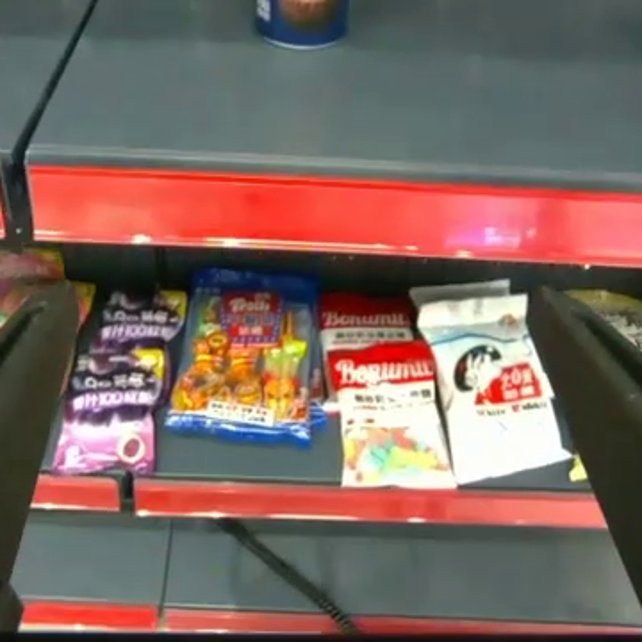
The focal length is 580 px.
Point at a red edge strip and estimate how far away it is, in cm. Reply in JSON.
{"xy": [98, 205], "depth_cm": 31.7}
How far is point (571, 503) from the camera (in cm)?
64.2
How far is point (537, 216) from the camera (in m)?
0.313
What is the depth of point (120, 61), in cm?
37.6
